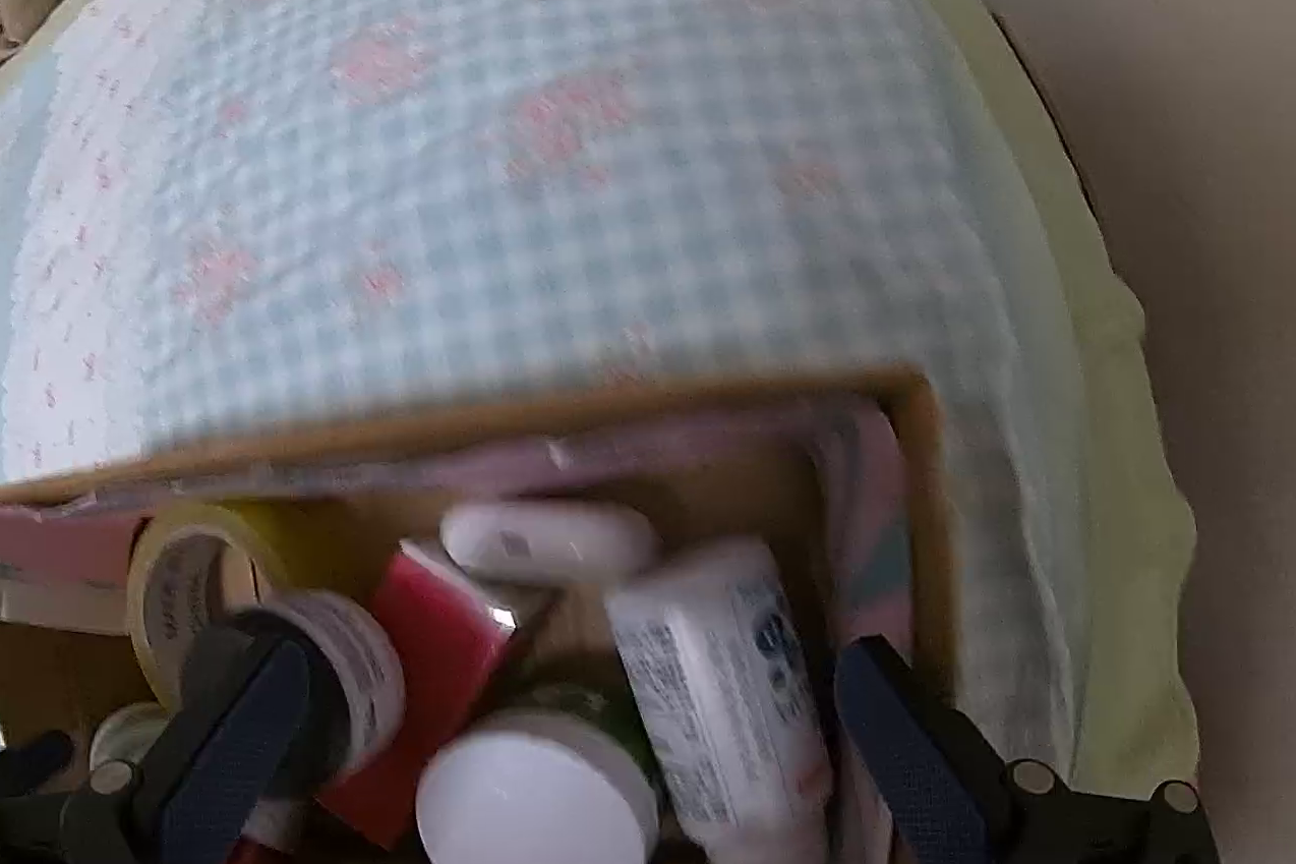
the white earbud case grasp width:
1.0 inches.
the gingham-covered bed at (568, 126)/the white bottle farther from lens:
The gingham-covered bed.
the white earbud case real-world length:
2.5 inches.
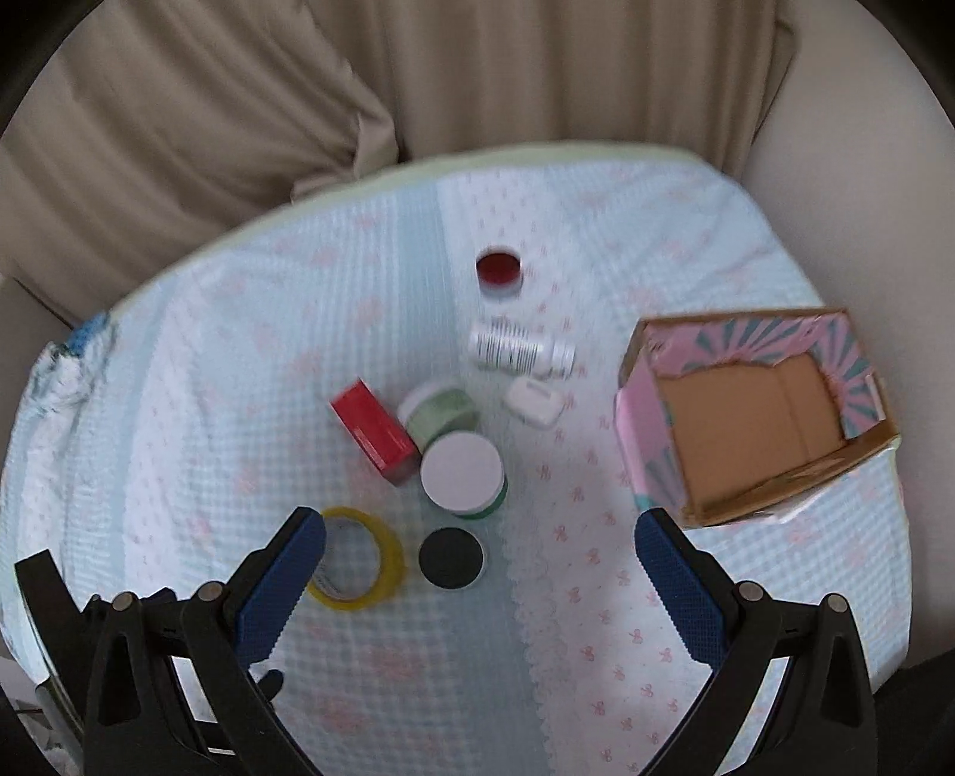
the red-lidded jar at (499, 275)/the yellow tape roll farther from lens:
The red-lidded jar.
